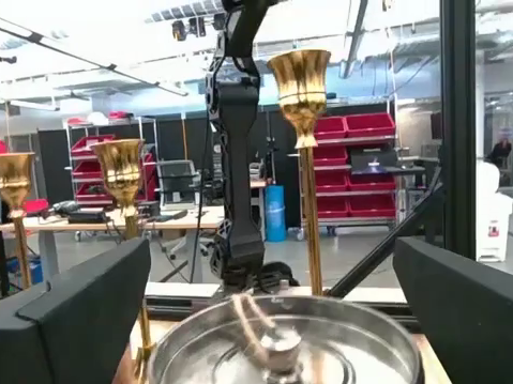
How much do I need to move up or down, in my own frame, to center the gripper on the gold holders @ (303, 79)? Estimate: 5.1 cm up.
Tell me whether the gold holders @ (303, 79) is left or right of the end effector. I'm going with right.
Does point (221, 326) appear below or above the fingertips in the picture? Point (221, 326) appears below the fingertips in the picture.
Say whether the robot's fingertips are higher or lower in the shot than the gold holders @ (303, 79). The robot's fingertips are lower in the shot.
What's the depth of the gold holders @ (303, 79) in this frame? Somewhere near 17.6 cm.
